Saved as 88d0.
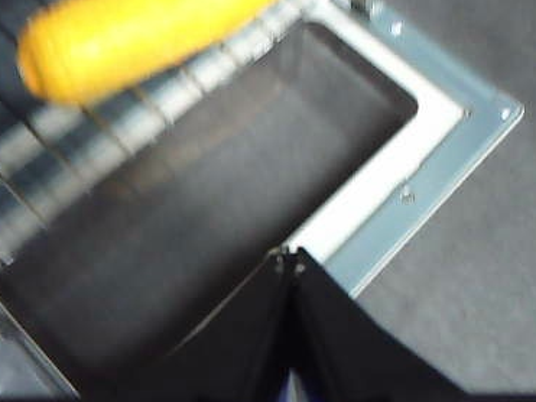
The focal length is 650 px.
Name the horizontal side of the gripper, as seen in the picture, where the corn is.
left
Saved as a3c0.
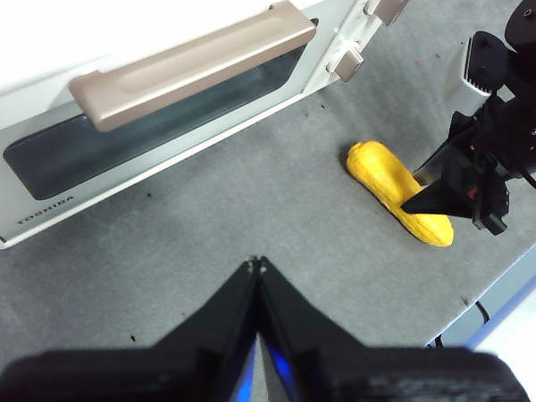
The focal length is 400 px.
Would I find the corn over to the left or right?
right
